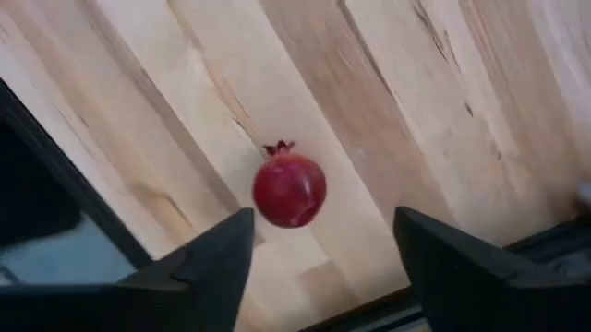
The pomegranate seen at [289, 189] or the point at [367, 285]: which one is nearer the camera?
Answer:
It's the pomegranate seen at [289, 189].
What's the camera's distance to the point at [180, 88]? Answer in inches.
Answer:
It's 8.1 inches away.
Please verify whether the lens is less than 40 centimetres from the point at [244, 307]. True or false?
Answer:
True.
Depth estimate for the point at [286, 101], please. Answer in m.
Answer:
Around 0.203 metres.
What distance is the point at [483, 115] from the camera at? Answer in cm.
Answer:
About 20.4 centimetres from the camera.
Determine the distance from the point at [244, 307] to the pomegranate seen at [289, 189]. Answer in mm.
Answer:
Roughly 148 millimetres.
